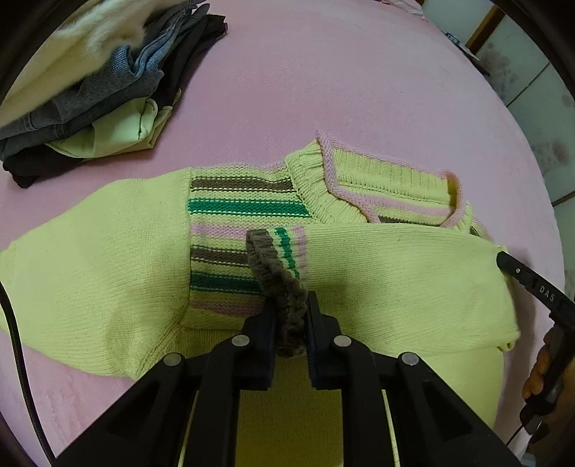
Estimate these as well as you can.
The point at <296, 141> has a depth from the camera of 5.4 in.
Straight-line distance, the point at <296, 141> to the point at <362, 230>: 2.9 in.
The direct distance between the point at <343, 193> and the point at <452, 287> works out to 4.1 in.
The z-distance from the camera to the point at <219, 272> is 4.5 in.
